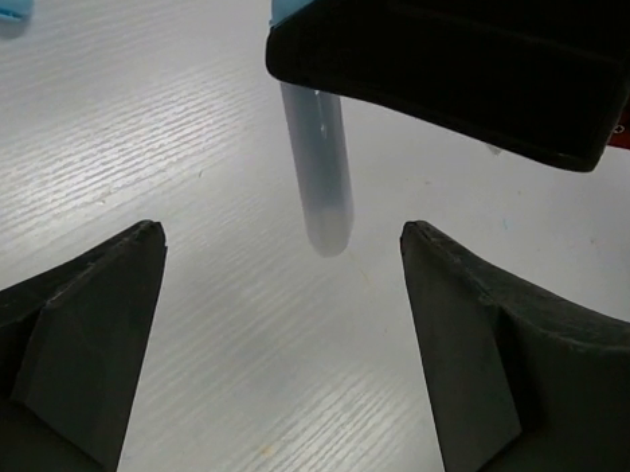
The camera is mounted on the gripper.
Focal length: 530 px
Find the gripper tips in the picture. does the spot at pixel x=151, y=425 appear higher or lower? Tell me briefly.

The spot at pixel x=151, y=425 is lower in the picture.

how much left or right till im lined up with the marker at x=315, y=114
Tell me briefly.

About 1.0 cm right.

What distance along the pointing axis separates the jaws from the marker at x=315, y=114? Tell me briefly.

2.4 cm from the fingertips.

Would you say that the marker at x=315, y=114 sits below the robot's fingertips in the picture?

No.

